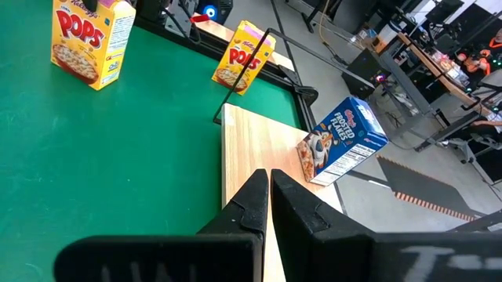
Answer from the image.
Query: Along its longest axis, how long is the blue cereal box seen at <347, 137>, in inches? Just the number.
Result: 5.0
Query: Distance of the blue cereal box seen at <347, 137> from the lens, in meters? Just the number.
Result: 0.342
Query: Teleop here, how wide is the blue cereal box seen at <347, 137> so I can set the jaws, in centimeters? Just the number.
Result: 8.0
